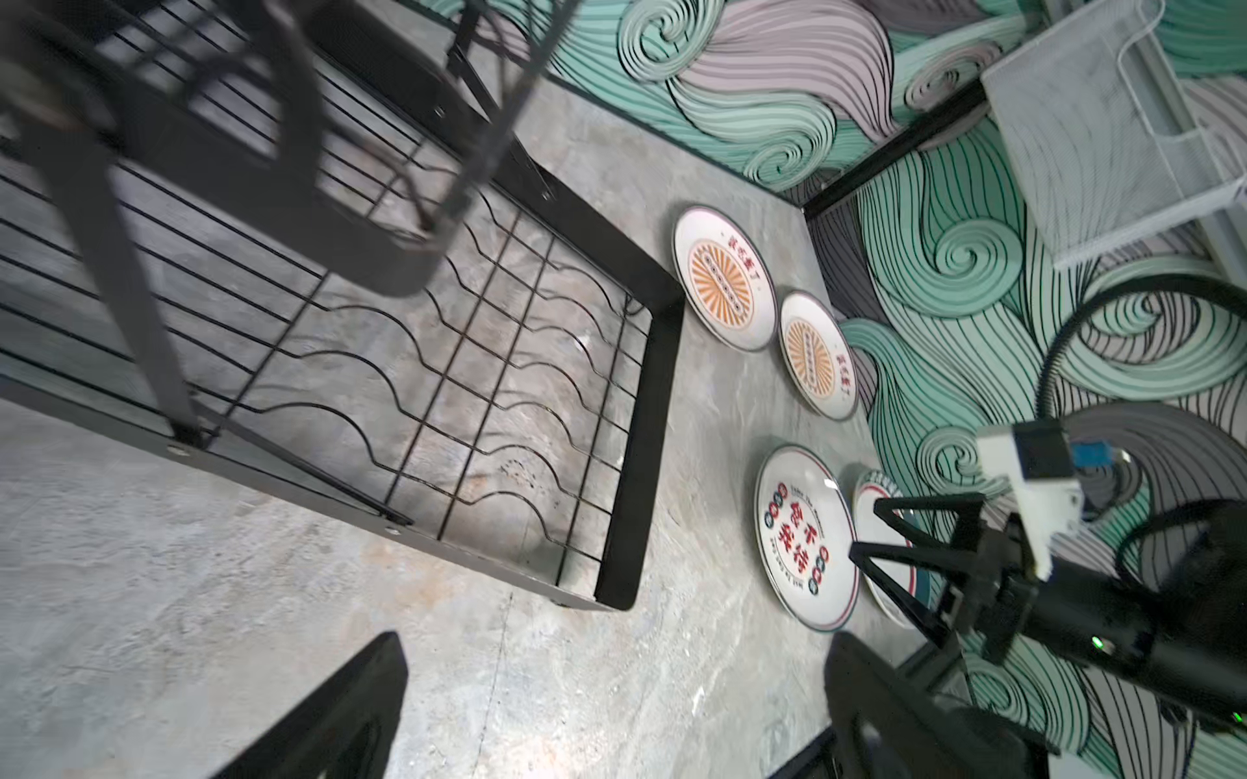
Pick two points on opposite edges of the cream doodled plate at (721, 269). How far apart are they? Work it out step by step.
Physical span: about 19.5 cm
Edges: (689, 208), (760, 349)
Span in pixels = sqrt((760 - 689)^2 + (349 - 208)^2) = 158 px
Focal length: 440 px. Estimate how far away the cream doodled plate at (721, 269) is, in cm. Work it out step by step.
Distance from the camera = focal length * physical span / span in pixels = 440 * 19.5 / 158 = 54.3 cm
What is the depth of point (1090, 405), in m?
0.588
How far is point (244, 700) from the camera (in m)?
0.220
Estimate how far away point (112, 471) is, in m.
0.215
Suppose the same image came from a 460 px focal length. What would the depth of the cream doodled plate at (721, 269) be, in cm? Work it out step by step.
Distance from the camera = focal length * physical span / span in pixels = 460 * 19.5 / 158 = 56.8 cm
